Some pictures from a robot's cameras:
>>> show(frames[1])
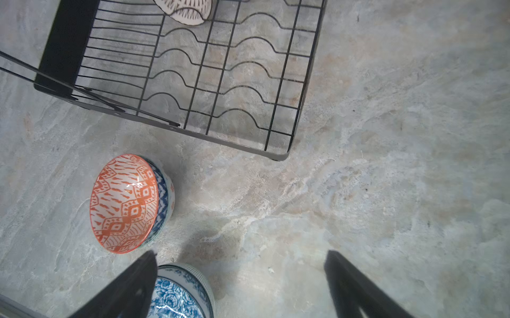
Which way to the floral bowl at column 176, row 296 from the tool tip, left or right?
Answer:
Left.
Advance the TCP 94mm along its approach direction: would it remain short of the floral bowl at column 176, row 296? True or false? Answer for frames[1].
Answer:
False.
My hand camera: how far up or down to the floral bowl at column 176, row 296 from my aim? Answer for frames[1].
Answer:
119mm down.
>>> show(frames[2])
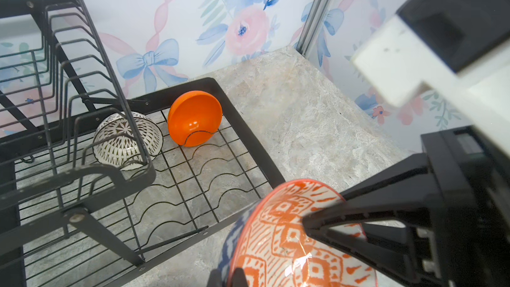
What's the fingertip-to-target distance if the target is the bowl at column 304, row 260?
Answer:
Roughly 80mm.
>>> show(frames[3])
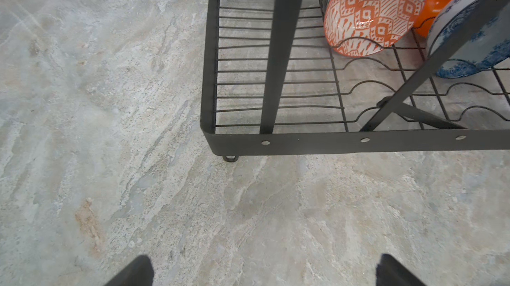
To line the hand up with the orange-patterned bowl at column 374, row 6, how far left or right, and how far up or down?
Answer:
148mm right, 91mm up.
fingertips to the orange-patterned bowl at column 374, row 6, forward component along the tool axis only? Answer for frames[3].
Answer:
Roughly 287mm.
